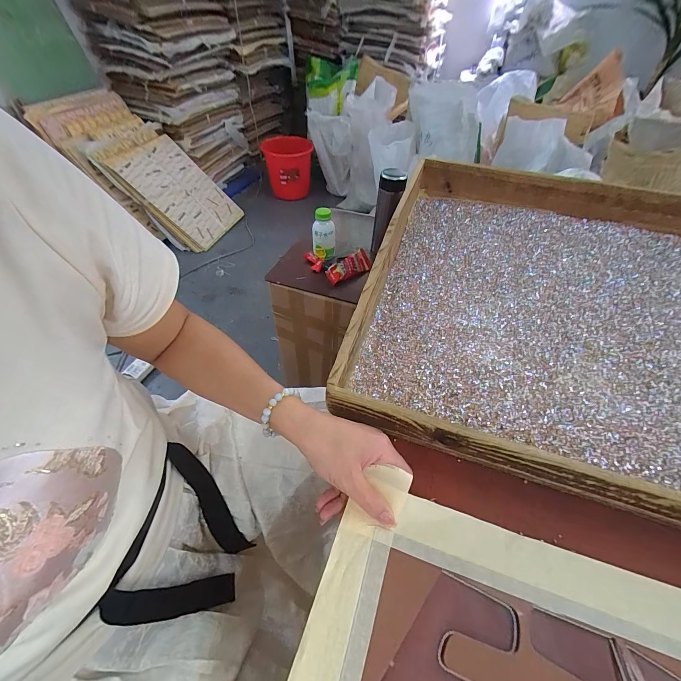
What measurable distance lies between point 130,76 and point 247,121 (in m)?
0.702

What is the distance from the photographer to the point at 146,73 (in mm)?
1509

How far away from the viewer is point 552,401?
0.371 m

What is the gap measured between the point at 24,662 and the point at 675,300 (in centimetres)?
86.0

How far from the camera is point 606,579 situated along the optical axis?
0.272 m

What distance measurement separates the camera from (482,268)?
1.790 feet

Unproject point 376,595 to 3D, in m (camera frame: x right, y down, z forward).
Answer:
(0.030, 0.212, 0.260)

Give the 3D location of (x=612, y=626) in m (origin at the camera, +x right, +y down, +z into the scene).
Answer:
(0.220, 0.231, 0.253)

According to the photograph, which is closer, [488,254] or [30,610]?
[30,610]

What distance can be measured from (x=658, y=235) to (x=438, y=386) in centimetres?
59.9

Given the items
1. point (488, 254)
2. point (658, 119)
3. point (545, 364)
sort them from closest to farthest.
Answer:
point (545, 364) → point (488, 254) → point (658, 119)

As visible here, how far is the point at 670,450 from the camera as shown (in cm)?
33.0

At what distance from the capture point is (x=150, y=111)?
64.79 inches

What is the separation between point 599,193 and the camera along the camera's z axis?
59.8cm

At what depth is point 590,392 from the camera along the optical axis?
0.383 m

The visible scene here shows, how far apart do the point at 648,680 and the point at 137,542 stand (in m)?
0.443

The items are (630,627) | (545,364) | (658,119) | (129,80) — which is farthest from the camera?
(129,80)

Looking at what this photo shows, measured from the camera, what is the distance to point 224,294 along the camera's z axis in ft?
5.199

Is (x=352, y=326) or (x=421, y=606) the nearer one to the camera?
(x=421, y=606)

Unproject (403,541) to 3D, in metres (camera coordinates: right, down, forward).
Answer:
(0.059, 0.186, 0.290)

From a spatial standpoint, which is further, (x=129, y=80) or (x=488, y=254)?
(x=129, y=80)

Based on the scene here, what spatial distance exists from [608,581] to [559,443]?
11.7 centimetres

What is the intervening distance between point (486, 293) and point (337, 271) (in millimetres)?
386
